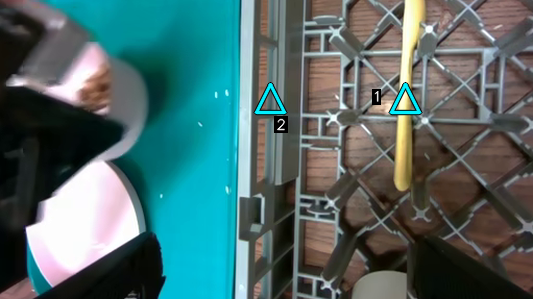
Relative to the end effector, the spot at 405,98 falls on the right.
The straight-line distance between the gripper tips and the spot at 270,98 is seventeen centimetres.
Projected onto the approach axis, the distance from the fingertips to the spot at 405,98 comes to sixteen centimetres.
